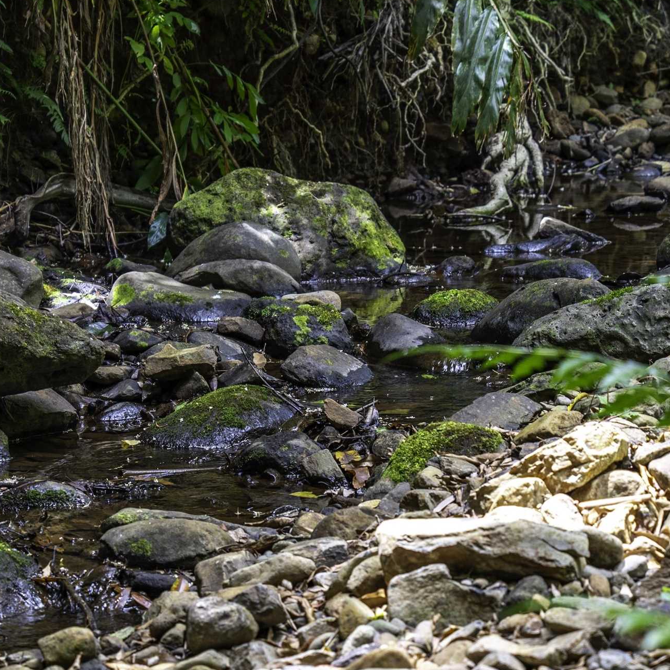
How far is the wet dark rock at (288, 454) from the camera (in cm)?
341.0
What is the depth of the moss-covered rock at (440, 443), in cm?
311.7
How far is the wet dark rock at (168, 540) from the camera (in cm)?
280.1
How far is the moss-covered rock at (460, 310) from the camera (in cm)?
508.6
